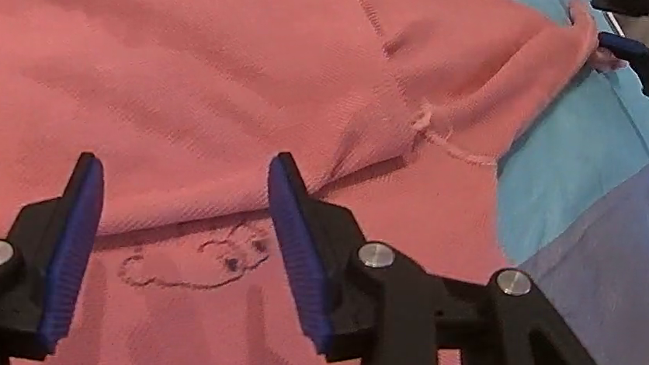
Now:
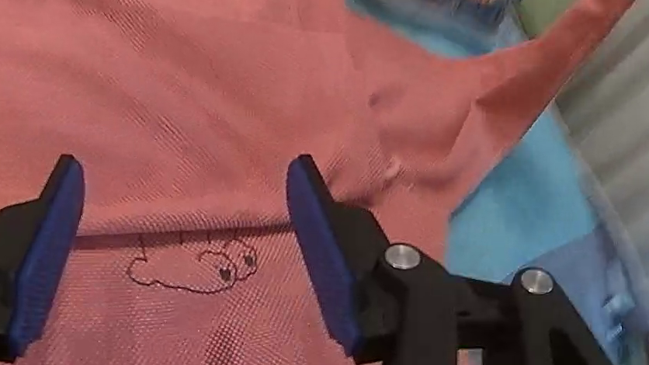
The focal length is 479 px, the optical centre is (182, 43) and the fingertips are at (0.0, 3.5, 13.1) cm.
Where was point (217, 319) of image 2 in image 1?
[225, 313]
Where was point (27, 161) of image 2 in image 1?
[31, 166]
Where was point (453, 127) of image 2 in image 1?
[492, 65]
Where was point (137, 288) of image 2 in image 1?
[132, 289]
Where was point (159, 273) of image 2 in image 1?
[155, 271]
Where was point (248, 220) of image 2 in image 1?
[253, 203]
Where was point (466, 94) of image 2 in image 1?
[505, 24]
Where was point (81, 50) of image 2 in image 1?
[67, 50]
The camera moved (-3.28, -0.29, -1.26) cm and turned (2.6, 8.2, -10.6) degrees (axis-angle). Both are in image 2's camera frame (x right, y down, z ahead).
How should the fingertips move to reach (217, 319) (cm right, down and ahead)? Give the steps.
Match in image 1: (225, 313)
Lens distortion: large, but it mostly cancels out here
With the camera's turn undone = (225, 313) rotated by (-2.6, -8.2, 10.6) degrees = (103, 341)
Disparity in x = 103 − 217 = -114 px
Pixels from centre = 103 − 182 = -79 px
Depth = (focal length × move right − pixels from centre × move ahead) ÷ disparity = (479 × (-3.28) − (-79) × (-1.26)) ÷ (-114) = (-1571.12 − 99.54) ÷ (-114) = -1670.66 ÷ (-114) = 14.7 cm
Right of the camera ≈ 1.2 cm
Down from the camera ≈ 9.7 cm
Offset = (right, down, depth) − fingertips = (1.2, 9.7, 14.7) − (0.0, 3.5, 13.1) = (1.2, 6.2, 1.6) cm
Is that point where the fingertips would close? no
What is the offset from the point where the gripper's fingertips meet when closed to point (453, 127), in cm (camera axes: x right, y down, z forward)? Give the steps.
Match in image 1: (492, 65)
Lens distortion: too large to triangulate
Depth ≈ 25.5 cm
Right of the camera ≈ 16.5 cm
Down from the camera ≈ 5.2 cm
Offset = (right, down, depth) − fingertips = (16.5, 5.2, 25.5) − (0.0, 3.5, 13.1) = (16.5, 1.7, 12.4) cm
Is that point where the fingertips would close? no
